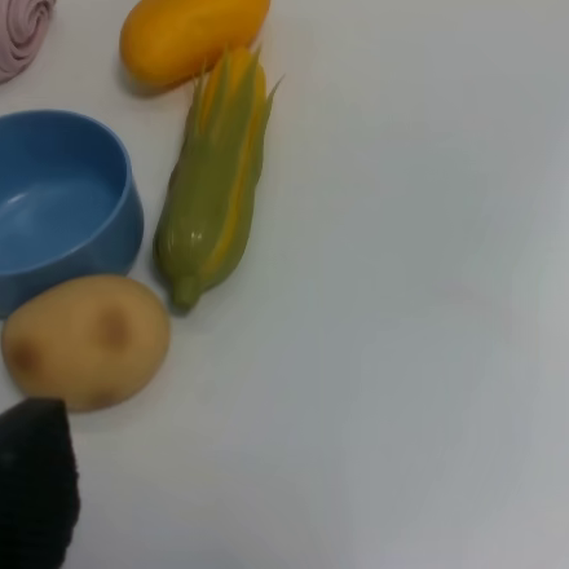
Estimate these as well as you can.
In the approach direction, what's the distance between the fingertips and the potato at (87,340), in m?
0.218 meters.

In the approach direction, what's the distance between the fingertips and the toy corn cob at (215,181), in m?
0.320 meters.

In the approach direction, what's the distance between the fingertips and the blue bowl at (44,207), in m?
0.349 meters.

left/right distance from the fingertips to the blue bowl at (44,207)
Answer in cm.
Left 20.2 centimeters.

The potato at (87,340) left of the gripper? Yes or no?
Yes.

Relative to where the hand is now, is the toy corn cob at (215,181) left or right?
Left.

